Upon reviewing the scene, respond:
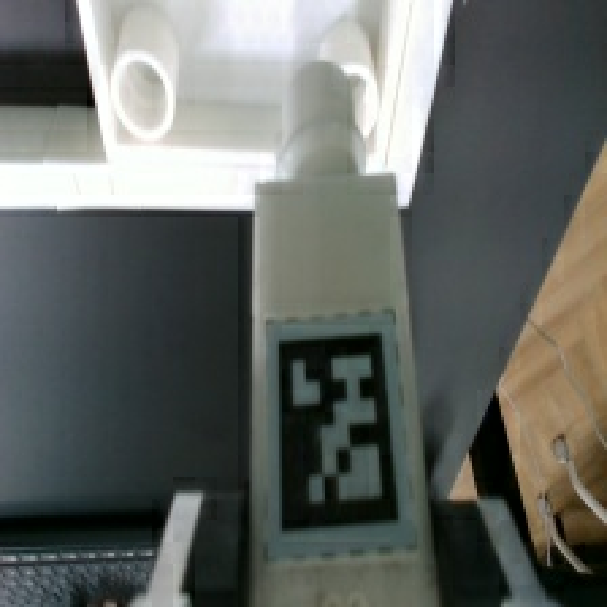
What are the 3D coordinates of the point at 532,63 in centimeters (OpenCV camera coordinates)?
(14.5, -8.5, 27.8)

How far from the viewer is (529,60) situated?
277 millimetres

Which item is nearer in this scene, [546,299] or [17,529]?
[17,529]

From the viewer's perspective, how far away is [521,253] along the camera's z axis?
0.36 metres

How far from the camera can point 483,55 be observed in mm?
272

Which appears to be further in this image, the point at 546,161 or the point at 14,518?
the point at 14,518

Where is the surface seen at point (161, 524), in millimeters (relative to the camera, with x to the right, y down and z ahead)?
(-175, 152, 513)

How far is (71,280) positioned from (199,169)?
0.14m

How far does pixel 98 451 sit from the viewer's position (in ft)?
1.43

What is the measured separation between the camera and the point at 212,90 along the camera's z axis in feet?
0.86

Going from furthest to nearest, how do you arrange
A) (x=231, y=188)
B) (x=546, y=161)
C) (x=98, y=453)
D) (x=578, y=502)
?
(x=578, y=502) > (x=98, y=453) > (x=546, y=161) > (x=231, y=188)

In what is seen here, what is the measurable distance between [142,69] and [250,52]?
6.2cm

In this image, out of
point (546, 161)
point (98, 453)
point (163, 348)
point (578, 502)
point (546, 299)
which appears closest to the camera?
point (546, 161)

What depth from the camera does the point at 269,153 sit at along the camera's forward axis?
0.830 feet

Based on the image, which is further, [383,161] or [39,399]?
[39,399]

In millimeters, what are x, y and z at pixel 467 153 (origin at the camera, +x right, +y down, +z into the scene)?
(114, -58, 306)

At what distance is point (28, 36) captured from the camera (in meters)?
0.24

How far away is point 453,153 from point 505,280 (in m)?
0.11

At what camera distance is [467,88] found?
28.2 centimetres

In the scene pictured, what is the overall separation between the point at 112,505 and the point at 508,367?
64.51 inches

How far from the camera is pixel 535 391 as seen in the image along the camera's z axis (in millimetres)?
1848

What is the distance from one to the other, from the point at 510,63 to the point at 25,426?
444 mm

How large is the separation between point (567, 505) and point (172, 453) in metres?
2.59
